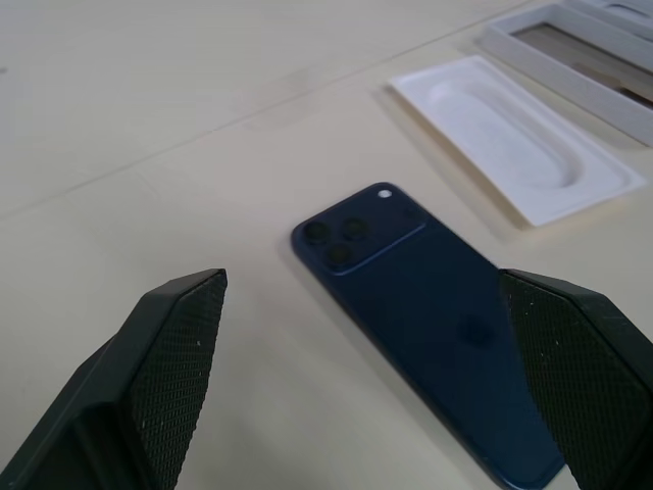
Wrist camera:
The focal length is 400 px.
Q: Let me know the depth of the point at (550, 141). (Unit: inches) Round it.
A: 10 inches
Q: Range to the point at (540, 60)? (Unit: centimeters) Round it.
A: 30 centimeters
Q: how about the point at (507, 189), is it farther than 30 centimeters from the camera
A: no
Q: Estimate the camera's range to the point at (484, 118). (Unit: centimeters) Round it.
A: 27 centimeters
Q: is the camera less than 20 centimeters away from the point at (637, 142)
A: no
